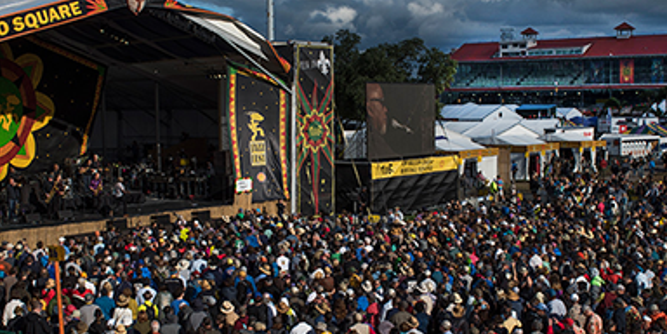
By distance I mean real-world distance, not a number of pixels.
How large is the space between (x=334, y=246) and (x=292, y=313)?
4719mm

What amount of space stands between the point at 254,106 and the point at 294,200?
299 cm

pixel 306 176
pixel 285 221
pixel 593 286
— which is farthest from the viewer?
pixel 306 176

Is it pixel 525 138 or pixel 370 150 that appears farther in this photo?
pixel 525 138

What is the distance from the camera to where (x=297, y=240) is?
13545 mm

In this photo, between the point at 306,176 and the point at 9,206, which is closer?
the point at 9,206

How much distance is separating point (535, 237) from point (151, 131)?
15.3 meters

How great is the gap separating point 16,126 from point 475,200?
1480 centimetres

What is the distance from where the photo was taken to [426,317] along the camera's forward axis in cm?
845

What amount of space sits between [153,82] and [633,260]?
53.6ft

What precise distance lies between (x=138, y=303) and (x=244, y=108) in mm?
10886

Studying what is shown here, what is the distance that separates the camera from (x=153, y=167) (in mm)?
23523

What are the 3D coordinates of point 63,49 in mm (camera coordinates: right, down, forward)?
(-7939, -3443, 20760)

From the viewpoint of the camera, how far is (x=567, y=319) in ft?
27.0

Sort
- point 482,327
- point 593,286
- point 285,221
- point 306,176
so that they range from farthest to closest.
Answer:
point 306,176, point 285,221, point 593,286, point 482,327

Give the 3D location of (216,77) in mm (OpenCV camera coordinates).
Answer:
(-3690, -2814, 22621)

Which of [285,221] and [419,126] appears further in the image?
[419,126]

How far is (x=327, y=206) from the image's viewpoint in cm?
2129

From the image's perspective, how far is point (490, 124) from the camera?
33.9 meters

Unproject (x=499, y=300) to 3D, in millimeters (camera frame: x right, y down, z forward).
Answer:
(2018, 1622, 9185)

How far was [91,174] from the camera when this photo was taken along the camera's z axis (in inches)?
701

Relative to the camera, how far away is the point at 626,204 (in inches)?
863

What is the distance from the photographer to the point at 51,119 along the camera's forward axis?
68.9ft
